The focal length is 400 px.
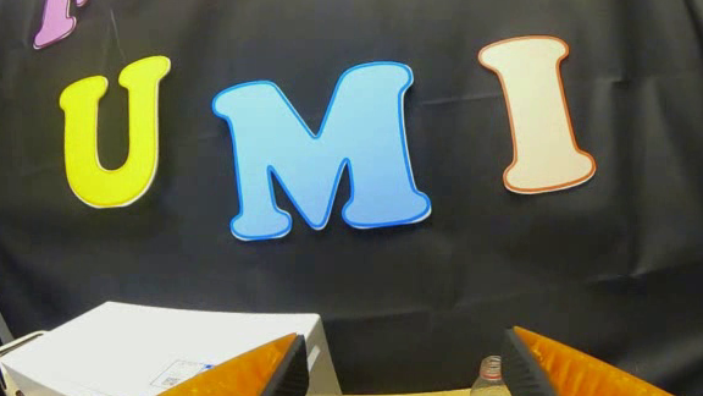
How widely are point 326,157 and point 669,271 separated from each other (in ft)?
2.124

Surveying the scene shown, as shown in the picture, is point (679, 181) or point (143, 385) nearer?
point (143, 385)

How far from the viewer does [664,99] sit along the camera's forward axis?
1.616ft

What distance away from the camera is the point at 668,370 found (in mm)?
498

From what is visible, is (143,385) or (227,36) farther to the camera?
(227,36)

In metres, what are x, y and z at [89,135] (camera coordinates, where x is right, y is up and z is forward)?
(-0.530, 0.130, 0.644)

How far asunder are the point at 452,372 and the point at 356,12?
72.2 cm

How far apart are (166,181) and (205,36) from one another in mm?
302

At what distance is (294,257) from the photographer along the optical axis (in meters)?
0.644

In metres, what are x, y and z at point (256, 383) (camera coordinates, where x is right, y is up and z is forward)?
(-0.033, -0.070, 0.114)

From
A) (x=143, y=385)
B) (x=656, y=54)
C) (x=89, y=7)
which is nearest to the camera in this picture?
(x=143, y=385)

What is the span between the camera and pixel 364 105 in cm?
60.8

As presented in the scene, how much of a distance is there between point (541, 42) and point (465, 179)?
0.981 feet

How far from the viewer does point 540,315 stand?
0.580 metres

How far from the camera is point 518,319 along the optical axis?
1.928 feet

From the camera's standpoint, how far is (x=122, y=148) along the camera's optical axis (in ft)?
2.114

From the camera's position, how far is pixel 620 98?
524 millimetres

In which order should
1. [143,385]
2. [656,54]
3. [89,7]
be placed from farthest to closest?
[89,7] → [656,54] → [143,385]

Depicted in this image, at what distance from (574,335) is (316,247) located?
48.5 cm

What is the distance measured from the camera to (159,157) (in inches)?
25.31

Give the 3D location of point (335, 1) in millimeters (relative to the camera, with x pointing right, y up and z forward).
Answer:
(-37, 377, 589)

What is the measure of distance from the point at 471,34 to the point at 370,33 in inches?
6.68
